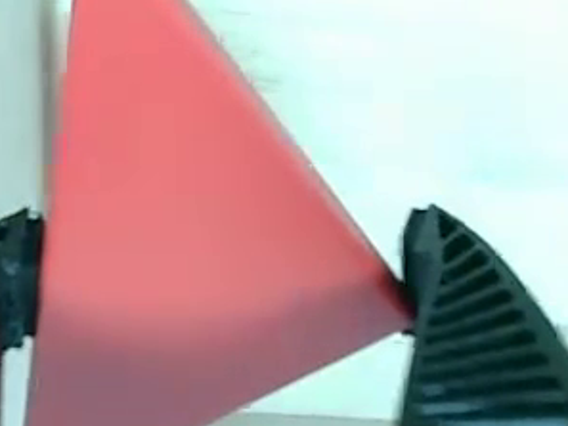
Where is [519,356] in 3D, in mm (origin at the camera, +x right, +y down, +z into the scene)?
(25, 15, 101)

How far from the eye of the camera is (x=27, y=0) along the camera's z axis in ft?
0.414

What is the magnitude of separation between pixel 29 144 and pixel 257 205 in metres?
0.051

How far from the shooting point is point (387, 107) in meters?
0.147

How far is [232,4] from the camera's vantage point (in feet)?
0.437

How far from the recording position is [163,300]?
11.4cm

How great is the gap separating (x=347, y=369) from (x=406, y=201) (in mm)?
39

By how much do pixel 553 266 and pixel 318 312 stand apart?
66 millimetres

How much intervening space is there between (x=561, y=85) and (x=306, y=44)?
0.042 meters

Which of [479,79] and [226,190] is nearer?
[226,190]

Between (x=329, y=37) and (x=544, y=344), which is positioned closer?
(x=544, y=344)

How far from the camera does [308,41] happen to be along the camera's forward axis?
0.138 m

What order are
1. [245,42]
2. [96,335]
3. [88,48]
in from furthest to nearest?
[245,42] > [96,335] > [88,48]

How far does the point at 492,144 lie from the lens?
15.2 centimetres

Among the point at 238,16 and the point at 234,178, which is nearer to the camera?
the point at 234,178

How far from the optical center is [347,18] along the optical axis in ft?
0.450

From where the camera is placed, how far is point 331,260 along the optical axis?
11.3 cm

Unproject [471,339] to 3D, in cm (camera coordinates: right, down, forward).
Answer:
(2.0, 1.4, 10.3)

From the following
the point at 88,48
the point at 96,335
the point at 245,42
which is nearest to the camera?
the point at 88,48

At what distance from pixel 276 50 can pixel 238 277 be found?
4.3cm

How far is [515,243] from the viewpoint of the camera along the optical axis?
0.163 m

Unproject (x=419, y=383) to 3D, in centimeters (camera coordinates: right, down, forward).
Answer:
(1.4, 1.8, 9.7)

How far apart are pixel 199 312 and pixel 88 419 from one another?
25 mm
